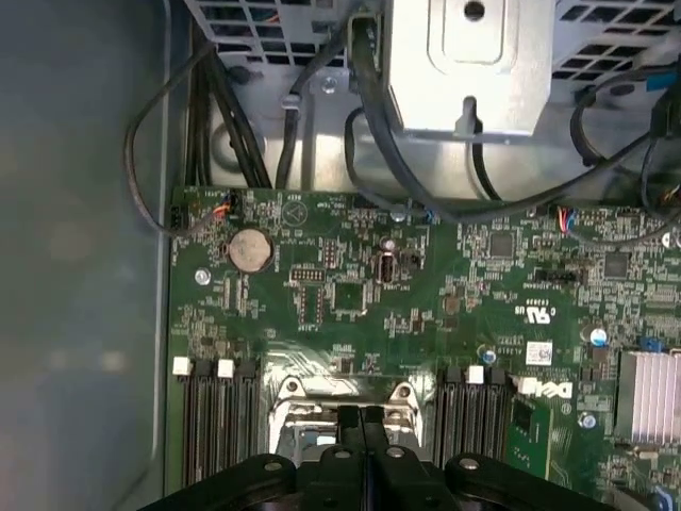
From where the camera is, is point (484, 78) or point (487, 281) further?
point (487, 281)

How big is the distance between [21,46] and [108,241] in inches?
2.68

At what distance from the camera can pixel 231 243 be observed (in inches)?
7.92

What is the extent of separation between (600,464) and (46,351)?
0.247 m

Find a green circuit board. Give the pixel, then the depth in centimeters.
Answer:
(427, 309), 20.8 centimeters

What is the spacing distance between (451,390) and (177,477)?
0.143 m

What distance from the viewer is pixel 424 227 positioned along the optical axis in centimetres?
20.7

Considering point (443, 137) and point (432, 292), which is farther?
point (432, 292)

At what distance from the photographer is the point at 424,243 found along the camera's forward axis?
207mm

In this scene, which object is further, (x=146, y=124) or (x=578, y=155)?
(x=578, y=155)

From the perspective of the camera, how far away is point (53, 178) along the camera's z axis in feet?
0.389

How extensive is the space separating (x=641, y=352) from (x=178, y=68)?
0.263 meters

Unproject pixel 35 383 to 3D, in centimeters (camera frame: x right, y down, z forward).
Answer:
(-8.4, 3.4, 11.6)

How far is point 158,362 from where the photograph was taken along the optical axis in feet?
0.662

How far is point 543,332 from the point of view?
209mm

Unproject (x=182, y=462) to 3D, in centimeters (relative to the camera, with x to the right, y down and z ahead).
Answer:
(-7.7, 10.1, 20.8)

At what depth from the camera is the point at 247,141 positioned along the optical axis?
21.4 centimetres

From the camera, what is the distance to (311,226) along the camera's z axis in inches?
8.14
